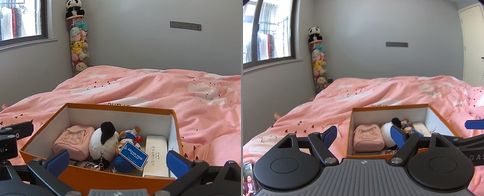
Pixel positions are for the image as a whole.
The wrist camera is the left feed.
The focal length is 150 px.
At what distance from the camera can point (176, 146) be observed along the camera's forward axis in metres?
0.270

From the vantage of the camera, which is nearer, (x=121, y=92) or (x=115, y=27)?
(x=121, y=92)

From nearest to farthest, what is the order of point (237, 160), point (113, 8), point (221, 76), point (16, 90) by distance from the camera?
1. point (237, 160)
2. point (221, 76)
3. point (16, 90)
4. point (113, 8)

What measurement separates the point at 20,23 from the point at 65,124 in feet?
7.069

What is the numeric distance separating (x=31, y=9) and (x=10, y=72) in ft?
3.426

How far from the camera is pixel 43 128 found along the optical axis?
31.2 cm

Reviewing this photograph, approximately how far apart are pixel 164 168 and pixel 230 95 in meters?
0.667

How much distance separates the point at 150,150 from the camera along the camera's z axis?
0.347m

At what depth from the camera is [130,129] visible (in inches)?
16.00

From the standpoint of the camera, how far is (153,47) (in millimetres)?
1924

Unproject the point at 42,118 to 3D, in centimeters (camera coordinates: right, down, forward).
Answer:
(-28.1, 6.7, 49.2)

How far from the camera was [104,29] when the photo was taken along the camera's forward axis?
2036 millimetres

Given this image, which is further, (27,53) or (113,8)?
(113,8)

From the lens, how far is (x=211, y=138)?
385 millimetres

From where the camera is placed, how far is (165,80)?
0.616 m

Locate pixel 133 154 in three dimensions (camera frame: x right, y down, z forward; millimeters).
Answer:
(26, 118, 302)

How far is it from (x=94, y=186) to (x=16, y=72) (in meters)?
1.528
